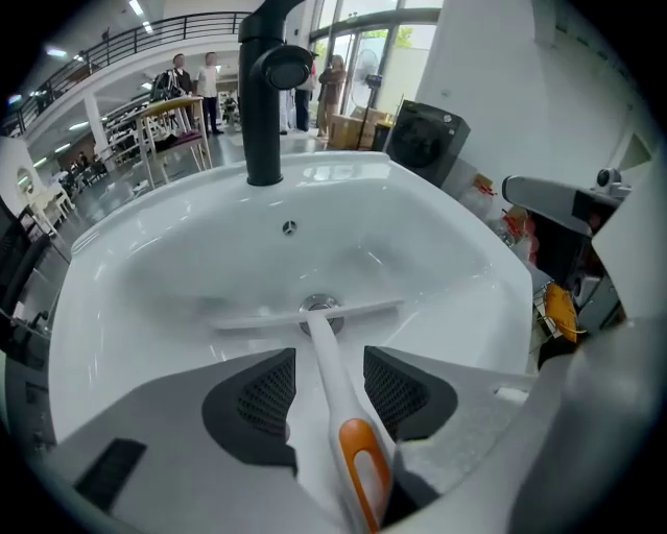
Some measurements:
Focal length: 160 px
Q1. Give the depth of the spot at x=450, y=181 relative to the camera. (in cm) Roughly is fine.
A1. approx. 151 cm

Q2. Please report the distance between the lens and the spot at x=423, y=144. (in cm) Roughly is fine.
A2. approx. 113 cm

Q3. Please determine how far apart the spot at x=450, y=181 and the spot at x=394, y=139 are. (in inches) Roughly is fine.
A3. approx. 34 in

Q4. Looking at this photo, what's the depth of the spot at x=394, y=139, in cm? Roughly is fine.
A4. approx. 130 cm

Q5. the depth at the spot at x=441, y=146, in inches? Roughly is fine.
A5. approx. 41 in

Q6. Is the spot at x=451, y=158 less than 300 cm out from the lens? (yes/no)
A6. yes

